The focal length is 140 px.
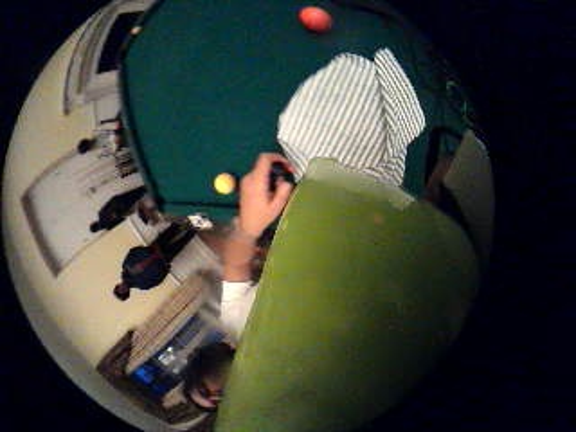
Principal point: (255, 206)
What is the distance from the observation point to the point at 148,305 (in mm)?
1551

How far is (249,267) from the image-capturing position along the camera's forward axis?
18.49 inches

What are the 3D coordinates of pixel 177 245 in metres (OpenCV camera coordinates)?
(-1.132, 0.572, 1.821)

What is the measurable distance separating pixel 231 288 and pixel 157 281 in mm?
1653

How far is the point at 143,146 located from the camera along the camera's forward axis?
1.939ft

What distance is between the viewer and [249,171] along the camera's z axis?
35.1 centimetres

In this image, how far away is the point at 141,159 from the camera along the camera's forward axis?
624 millimetres

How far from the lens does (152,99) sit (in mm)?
378

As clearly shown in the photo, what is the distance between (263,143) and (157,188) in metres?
0.746

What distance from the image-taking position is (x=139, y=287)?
1.256m

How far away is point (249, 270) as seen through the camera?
1.540 ft

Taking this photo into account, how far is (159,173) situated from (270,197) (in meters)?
0.641

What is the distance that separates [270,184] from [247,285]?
14.26 inches

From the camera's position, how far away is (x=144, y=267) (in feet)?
4.323

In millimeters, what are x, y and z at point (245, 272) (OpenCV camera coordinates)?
(-33, 233, 461)

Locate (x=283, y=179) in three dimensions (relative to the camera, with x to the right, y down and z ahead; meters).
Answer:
(0.061, -0.059, 0.293)
